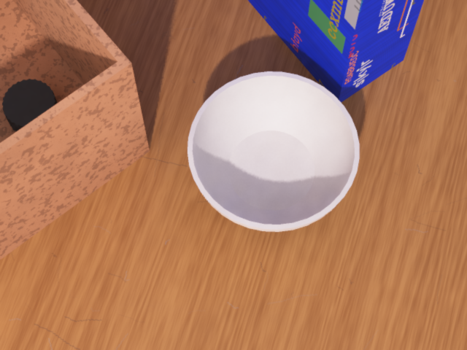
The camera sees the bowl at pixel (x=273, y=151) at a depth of 62 cm.
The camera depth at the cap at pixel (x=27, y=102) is 62 cm.
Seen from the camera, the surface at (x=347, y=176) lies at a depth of 58 cm.
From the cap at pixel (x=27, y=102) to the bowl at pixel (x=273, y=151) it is 16 cm.
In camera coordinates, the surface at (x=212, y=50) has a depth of 65 cm.
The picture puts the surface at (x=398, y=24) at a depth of 59 cm.
